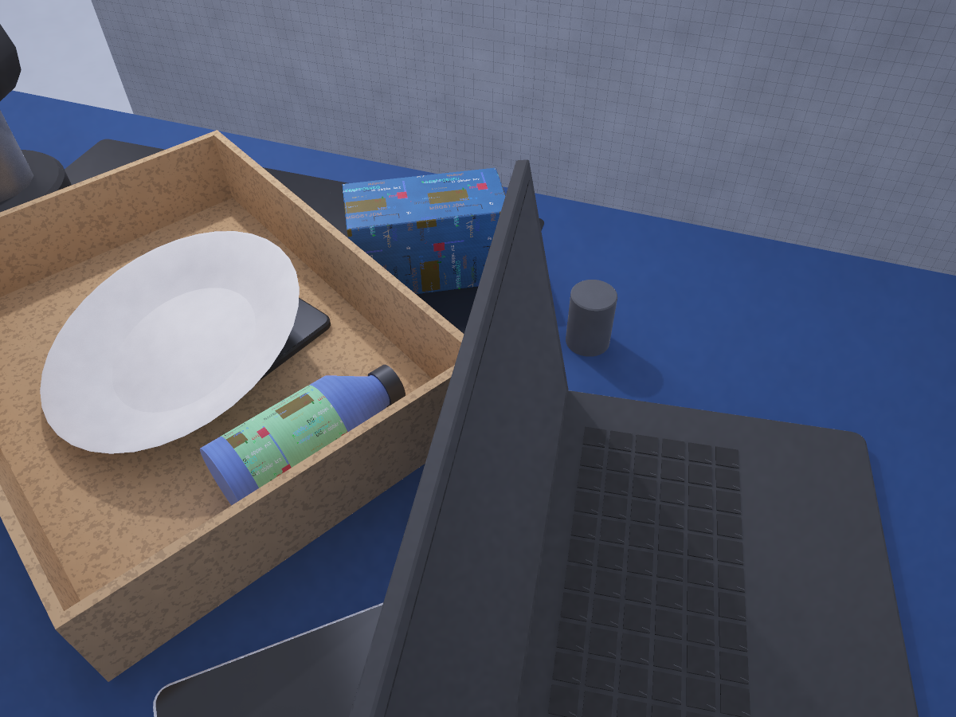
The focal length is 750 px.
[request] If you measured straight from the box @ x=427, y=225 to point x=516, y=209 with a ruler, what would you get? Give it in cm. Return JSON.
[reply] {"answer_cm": 22.1}
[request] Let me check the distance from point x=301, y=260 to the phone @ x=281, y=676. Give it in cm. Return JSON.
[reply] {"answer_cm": 39.0}
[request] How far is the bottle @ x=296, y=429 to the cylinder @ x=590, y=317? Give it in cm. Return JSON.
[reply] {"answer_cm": 24.2}
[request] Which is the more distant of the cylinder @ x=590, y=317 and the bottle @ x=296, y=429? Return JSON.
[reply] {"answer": "cylinder"}
